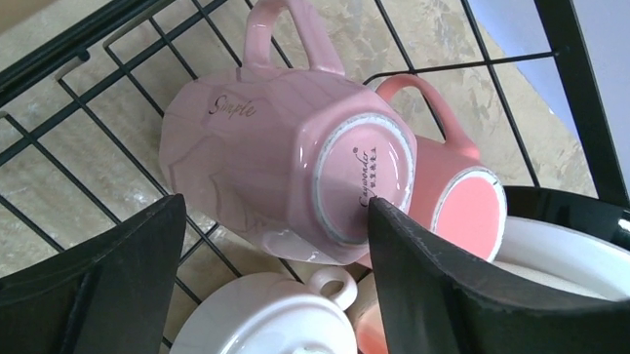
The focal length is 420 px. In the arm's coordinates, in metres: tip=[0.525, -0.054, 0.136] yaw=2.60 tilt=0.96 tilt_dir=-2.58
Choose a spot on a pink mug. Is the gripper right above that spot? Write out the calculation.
Pink mug: pixel (289, 144)
Spot straight below the gripper: (275, 203)
Gap right in the picture: about -0.002 m
Gap up in the picture: about 0.021 m
Picture right, in the arm's axes = (cos(yaw), sin(yaw)) = (cos(2.60), sin(2.60)) = (-0.857, 0.516)
Picture up, in the arm's axes = (-sin(yaw), cos(yaw)) = (-0.516, -0.857)
Move = gap right * picture right + gap up * picture up = -0.002 * (-0.857, 0.516) + 0.021 * (-0.516, -0.857) = (-0.009, -0.019) m
Target = tip + move = (0.525, -0.054) + (-0.009, -0.019) = (0.516, -0.073) m
Distance to move = sqrt((-0.009)^2 + (-0.019)^2) = 0.021 m
Lined up (within 0.02 m)? 0.021 >= 0.02, so no
